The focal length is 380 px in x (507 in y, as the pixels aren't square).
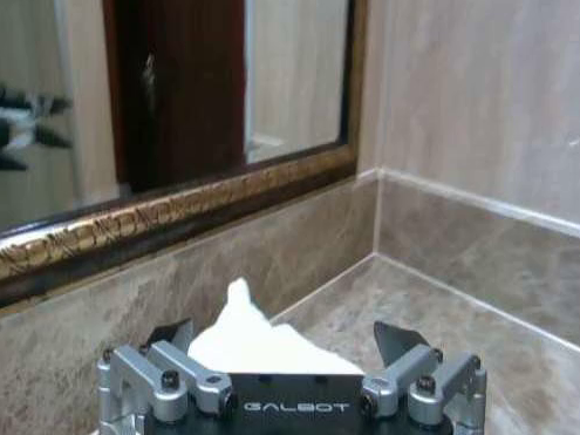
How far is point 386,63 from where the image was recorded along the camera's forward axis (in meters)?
0.648

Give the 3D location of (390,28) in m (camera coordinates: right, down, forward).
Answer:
(0.165, -0.233, 0.635)

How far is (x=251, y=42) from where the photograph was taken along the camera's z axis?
836 millimetres

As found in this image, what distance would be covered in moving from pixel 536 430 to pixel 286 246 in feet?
1.035

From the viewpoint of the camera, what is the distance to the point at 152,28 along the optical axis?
124.4cm

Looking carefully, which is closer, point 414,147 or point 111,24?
point 414,147

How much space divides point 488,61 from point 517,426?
14.01 inches

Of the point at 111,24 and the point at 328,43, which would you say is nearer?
the point at 328,43

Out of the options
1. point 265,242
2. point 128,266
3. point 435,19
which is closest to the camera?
point 128,266

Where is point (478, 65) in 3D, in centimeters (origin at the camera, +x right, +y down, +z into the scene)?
(26.9, -16.4, 56.0)

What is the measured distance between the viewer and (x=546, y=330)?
544 millimetres

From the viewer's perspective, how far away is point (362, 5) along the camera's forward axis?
0.541 metres

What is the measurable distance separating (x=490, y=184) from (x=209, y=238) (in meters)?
0.411

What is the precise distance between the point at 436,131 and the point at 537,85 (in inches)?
5.39

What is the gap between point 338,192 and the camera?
591mm

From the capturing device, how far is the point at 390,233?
2.227 feet

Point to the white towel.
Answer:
(263, 339)

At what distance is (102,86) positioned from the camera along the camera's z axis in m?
1.403
